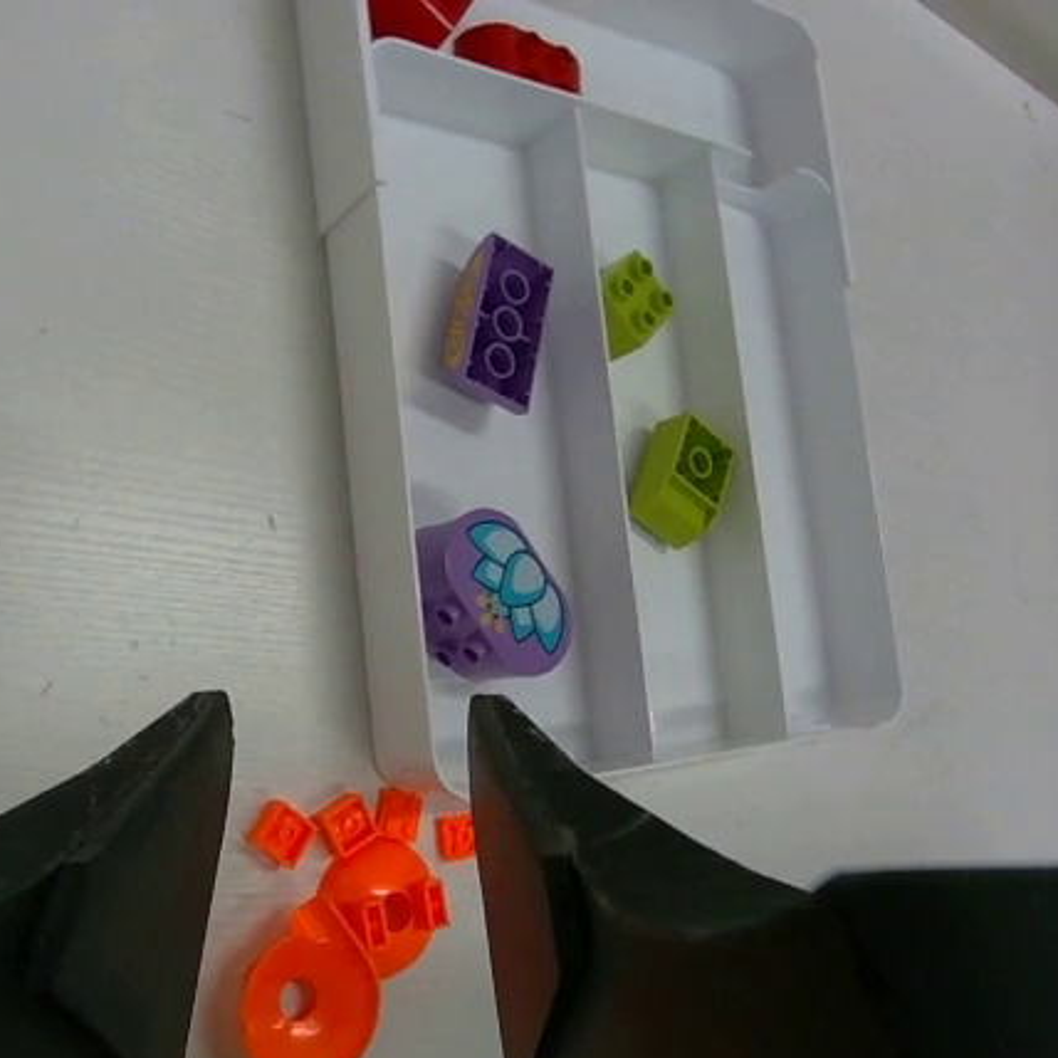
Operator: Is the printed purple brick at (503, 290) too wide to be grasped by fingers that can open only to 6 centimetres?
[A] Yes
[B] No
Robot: B
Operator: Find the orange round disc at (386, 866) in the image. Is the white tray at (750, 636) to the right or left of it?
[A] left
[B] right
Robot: B
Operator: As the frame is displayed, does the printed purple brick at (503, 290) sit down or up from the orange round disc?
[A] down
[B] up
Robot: B
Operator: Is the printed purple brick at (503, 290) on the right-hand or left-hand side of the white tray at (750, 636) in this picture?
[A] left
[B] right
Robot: A
